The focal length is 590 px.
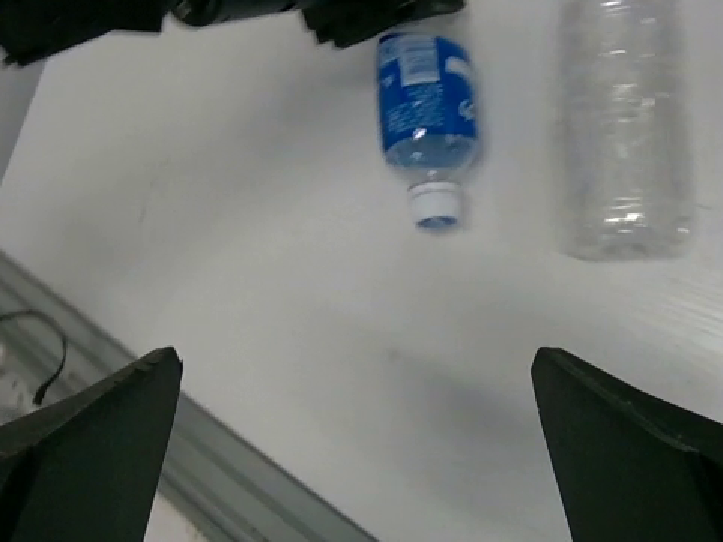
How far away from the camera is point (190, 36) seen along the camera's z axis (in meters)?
0.564

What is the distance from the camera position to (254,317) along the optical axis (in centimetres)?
47.1

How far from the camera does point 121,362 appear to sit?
546 millimetres

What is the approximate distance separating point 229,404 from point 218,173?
0.649 feet

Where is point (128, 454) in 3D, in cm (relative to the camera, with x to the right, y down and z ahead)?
(-4.6, 3.6, 11.7)

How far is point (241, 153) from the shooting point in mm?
506

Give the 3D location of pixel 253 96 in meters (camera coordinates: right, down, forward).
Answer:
(-0.093, -0.150, 0.508)

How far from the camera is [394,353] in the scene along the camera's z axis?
0.405 metres

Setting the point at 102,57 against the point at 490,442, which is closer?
the point at 490,442

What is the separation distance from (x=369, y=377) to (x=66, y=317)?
14.02 inches

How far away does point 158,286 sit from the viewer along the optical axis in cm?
53.3

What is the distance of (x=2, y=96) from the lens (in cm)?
72.0

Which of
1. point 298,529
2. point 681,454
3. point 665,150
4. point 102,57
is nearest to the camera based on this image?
point 681,454

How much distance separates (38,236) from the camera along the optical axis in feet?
2.110

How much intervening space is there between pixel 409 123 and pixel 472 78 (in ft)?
0.183

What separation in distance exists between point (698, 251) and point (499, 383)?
13.5 cm

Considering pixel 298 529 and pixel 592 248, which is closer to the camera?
pixel 592 248

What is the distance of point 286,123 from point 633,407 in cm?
42.5

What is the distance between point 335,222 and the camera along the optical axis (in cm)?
44.6

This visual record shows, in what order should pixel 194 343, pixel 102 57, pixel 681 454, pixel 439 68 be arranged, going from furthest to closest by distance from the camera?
pixel 102 57, pixel 194 343, pixel 439 68, pixel 681 454

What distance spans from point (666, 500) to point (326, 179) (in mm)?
392

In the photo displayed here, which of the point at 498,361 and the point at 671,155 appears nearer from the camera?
the point at 671,155

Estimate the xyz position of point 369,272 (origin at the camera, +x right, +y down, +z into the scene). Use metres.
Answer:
(0.005, 0.001, 0.425)
